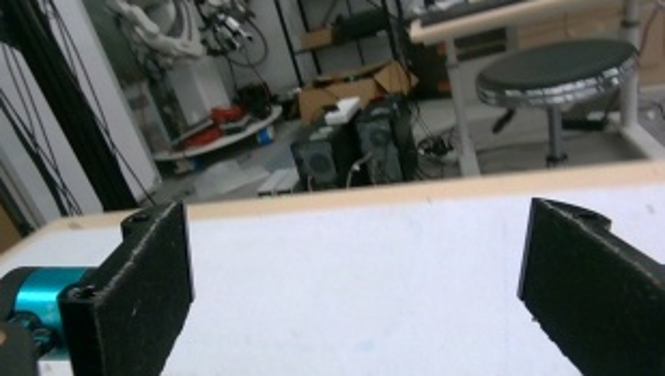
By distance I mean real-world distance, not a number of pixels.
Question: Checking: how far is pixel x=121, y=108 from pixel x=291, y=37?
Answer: Roughly 1.54 m in a straight line.

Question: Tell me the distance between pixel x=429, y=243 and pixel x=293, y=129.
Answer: Roughly 2.99 m in a straight line.

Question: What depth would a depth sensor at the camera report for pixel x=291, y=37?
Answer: Depth: 3.53 m.

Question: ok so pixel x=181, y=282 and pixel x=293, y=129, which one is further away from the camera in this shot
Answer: Pixel x=293, y=129 lies farther out.

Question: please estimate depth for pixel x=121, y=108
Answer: It's about 2.42 m away.

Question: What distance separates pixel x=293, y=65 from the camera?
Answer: Estimated at 3.43 m.

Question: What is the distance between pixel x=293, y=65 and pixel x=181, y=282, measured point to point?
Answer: About 3.46 m.

